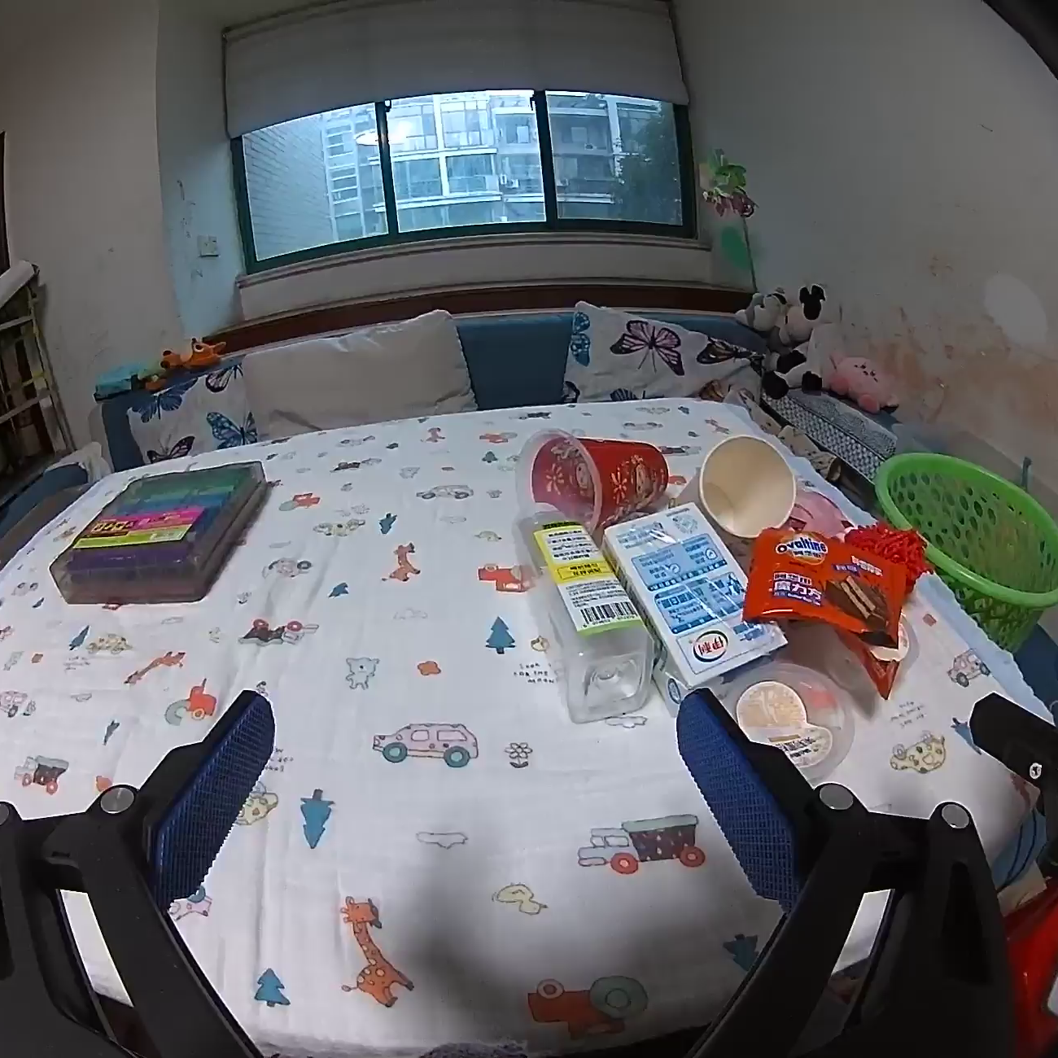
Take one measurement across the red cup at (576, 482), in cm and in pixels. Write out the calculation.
True size ~ 12.2 cm
Opposite edges: (519, 474), (660, 495)
Size in pixels = sqrt((660 - 519)**2 + (495 - 474)**2) = 143 px
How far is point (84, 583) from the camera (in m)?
0.372
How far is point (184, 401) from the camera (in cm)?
124.6
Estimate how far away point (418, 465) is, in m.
0.553
